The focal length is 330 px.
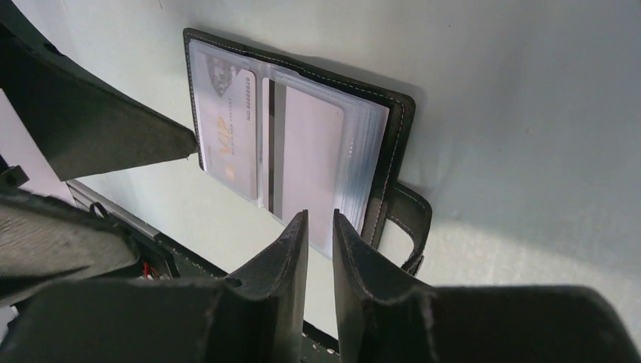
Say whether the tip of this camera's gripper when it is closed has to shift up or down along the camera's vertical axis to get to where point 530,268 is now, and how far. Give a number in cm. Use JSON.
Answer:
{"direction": "down", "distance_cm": 1.8}

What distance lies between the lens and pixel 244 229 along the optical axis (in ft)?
0.87

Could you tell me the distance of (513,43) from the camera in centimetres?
10.5

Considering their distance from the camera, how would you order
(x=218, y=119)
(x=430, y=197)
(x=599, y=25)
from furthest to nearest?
(x=218, y=119)
(x=430, y=197)
(x=599, y=25)

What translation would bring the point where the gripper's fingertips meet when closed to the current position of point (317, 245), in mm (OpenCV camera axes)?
(-2, 21, 46)

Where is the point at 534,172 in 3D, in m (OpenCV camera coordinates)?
(0.075, -0.003, 0.116)

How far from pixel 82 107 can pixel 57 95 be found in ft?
0.04

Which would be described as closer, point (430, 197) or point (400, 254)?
point (430, 197)

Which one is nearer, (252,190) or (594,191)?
(594,191)

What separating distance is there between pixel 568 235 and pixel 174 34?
24.6 cm

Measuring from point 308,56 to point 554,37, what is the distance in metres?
0.10

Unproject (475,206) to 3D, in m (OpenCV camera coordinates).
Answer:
(0.063, 0.010, 0.135)

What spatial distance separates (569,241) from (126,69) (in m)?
0.33

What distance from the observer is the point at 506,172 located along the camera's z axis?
0.399 ft

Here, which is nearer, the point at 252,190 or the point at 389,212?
the point at 389,212

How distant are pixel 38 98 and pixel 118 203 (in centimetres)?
36.7

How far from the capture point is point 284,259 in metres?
0.09

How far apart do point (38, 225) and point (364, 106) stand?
0.12 meters

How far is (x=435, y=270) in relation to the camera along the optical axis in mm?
161

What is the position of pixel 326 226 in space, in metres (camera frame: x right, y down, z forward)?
(0.002, 0.025, 0.182)

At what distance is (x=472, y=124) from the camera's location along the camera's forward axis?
123 mm

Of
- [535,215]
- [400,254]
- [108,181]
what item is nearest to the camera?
[535,215]

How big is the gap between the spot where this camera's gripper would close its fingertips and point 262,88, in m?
0.08

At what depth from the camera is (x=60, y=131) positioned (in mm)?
162

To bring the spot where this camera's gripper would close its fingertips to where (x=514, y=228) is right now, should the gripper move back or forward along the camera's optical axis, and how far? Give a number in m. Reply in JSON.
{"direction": "back", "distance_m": 0.021}

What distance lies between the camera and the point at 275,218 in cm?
21.2

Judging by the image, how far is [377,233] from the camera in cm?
16.5
